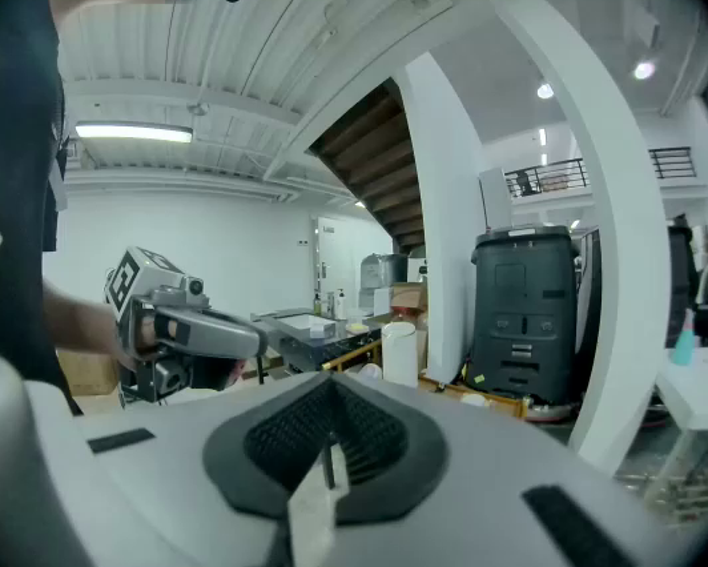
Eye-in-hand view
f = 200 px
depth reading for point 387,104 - 4.8 ft
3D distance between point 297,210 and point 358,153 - 5.9 ft
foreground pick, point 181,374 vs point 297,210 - point 181,374
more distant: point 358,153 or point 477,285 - point 358,153
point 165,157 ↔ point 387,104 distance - 9.4 ft
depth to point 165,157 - 5.8 ft
